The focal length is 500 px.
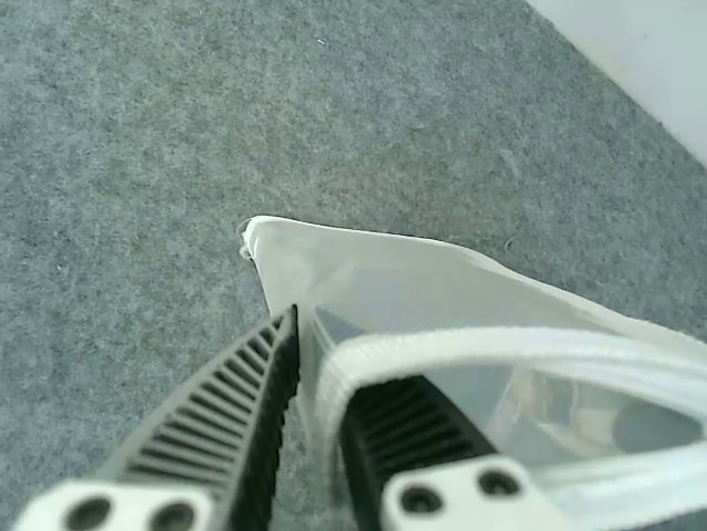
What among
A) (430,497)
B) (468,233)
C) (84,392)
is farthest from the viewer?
(468,233)

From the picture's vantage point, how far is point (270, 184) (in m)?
0.31

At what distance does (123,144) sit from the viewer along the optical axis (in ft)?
0.93

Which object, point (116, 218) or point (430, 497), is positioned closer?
point (430, 497)

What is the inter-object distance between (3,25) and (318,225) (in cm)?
21.0

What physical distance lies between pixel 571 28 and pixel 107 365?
1.427 ft

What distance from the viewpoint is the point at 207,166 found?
0.30 m

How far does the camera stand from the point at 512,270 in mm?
354

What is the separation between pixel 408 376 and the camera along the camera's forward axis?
0.357 feet

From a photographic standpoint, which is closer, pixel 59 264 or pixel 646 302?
pixel 59 264

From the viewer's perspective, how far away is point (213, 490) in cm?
8.1

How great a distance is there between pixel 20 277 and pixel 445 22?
1.103 ft

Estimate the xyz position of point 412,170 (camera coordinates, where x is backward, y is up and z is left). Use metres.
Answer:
(-0.344, 0.069, -0.041)

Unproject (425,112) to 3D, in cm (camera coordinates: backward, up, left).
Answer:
(-35.9, 11.4, -5.3)

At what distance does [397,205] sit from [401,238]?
23mm

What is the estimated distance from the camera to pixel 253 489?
92 mm

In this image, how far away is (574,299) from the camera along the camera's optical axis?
0.36 m

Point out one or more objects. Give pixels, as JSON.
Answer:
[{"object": "pouch", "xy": [443, 288]}]
